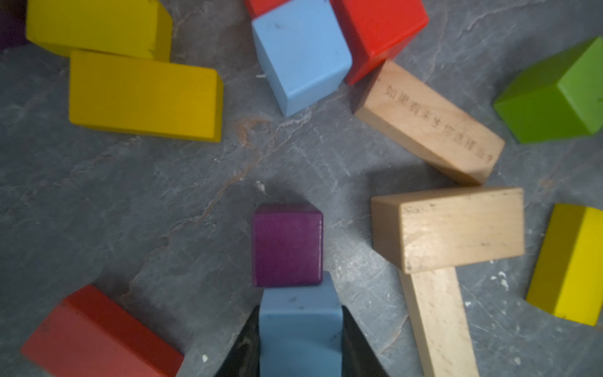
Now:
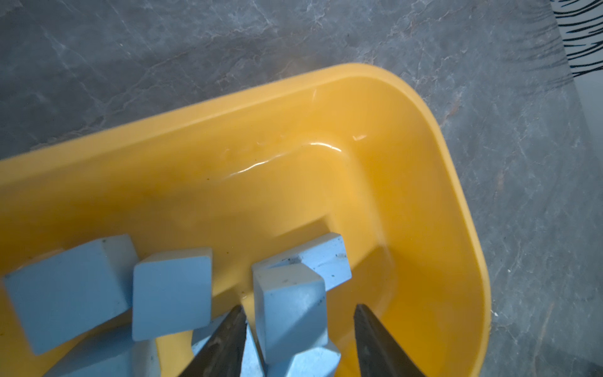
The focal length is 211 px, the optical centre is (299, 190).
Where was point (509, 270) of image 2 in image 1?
out of view
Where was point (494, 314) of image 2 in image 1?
out of view
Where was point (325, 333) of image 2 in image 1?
moved
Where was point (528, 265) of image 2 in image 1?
out of view
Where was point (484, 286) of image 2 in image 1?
out of view
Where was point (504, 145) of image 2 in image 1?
out of view
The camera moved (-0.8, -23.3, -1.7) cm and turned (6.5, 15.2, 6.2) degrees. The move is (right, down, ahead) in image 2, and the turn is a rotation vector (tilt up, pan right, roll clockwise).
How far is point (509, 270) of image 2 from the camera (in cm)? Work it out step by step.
Same point in image 1: out of view, so can't triangulate
Estimated depth ~ 23.6 cm
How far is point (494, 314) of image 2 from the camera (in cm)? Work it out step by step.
Same point in image 1: out of view, so can't triangulate
Estimated depth ~ 22.3 cm
